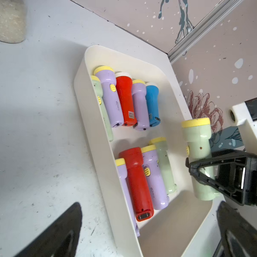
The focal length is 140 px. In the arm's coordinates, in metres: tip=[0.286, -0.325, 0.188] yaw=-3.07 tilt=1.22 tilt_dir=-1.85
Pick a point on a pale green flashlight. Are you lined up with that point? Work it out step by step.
Pale green flashlight: pixel (197, 142)
Where the gripper would land if lowered straight down: (61, 221)
Error right in the image ≈ 0.119 m
Error up in the image ≈ 0.096 m
Image right, in the arm's axes = (cos(yaw), sin(yaw)) = (cos(-3.07), sin(-3.07)) = (-0.997, -0.072)
Image up, in the arm's axes = (-sin(yaw), cos(yaw)) = (0.072, -0.997)
Move = error right * image right + error up * image up = 0.119 * (-0.997, -0.072) + 0.096 * (0.072, -0.997) = (-0.112, -0.104) m
Target = tip + move = (0.286, -0.325) + (-0.112, -0.104) = (0.174, -0.429) m
Distance to move = sqrt((-0.112)^2 + (-0.104)^2) = 0.153 m
Lined up (within 0.02 m)? 0.153 >= 0.02, so no
